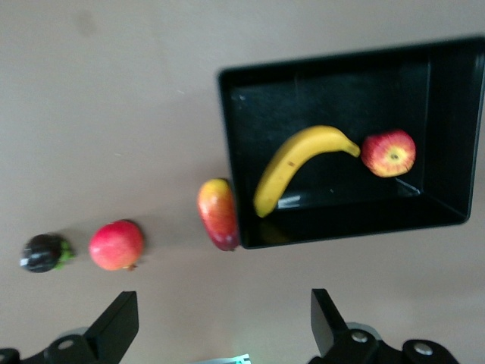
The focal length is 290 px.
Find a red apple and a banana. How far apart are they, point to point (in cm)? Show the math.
Red apple: at (388, 153), depth ≈ 41.3 cm
Banana: at (319, 139), depth ≈ 43.4 cm
Offset across the image ≈ 9.5 cm
Depth offset = 43.4 - 41.3 = 2.1 cm
Distance = √(offset across the image² + depth offset²) = √(9.5² + 2.1²) = 9.7 cm
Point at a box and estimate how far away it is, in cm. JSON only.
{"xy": [421, 90], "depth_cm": 44.5}
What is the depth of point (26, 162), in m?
0.47
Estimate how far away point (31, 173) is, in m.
0.48
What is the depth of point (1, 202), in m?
0.49
